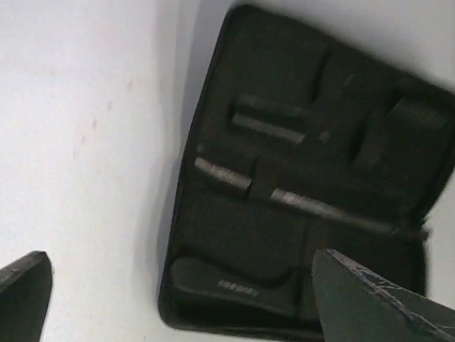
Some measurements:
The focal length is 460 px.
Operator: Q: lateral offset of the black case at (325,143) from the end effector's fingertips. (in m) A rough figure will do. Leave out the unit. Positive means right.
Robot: +0.10
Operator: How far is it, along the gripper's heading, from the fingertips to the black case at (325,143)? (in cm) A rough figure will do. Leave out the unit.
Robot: 16
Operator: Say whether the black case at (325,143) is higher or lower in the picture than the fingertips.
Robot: higher
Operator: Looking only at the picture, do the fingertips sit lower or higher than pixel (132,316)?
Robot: higher
